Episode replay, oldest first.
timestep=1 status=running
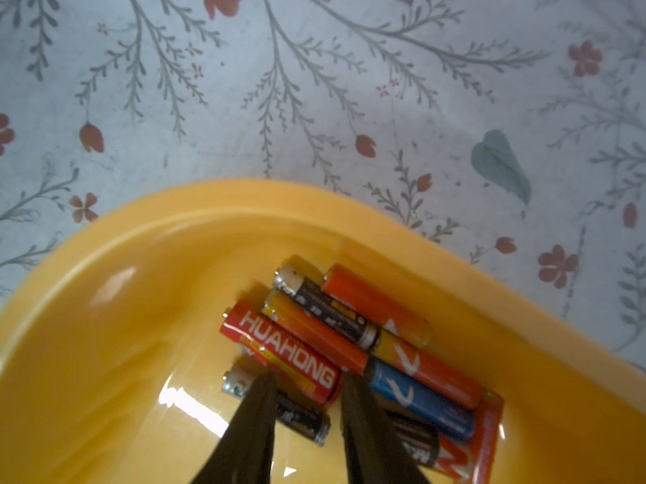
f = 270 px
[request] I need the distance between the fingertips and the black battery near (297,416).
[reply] around 1.1 cm
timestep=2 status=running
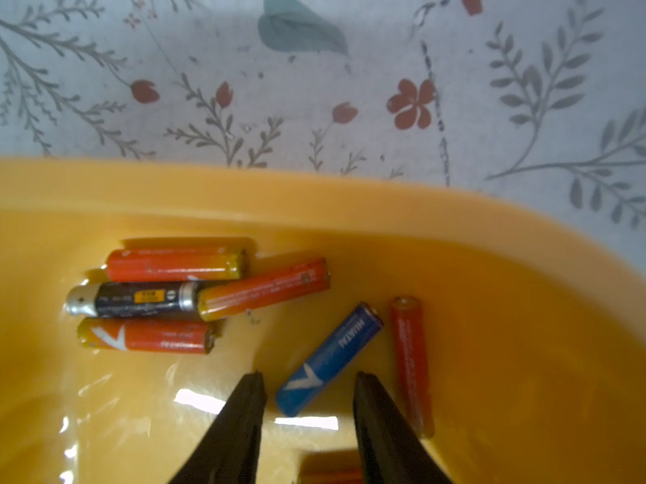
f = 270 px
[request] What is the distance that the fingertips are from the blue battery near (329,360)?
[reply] around 1.3 cm
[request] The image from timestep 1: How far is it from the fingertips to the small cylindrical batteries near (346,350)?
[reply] around 1.8 cm
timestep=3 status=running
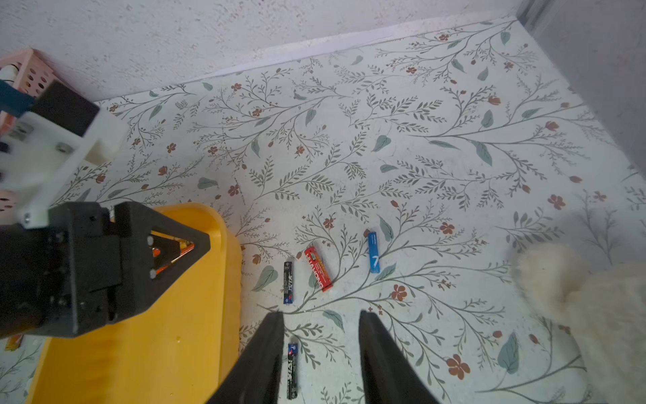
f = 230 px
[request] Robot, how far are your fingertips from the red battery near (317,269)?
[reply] around 15.7 cm
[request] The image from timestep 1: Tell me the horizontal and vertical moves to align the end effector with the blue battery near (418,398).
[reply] 3.9 cm right, then 0.4 cm down
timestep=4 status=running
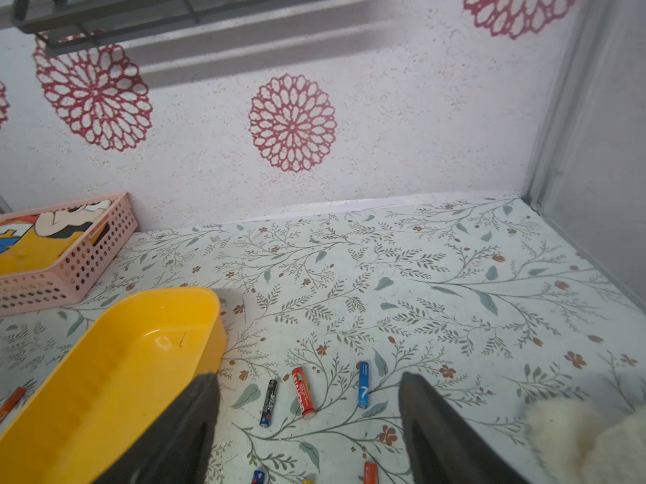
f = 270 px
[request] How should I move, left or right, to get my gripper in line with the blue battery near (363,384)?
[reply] right
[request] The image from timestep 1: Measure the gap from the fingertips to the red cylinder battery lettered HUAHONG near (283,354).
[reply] around 1.5 cm
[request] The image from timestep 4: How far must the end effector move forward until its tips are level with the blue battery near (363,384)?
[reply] around 12.8 cm
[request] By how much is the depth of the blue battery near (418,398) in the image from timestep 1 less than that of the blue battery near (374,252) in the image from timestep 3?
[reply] 15.6 cm
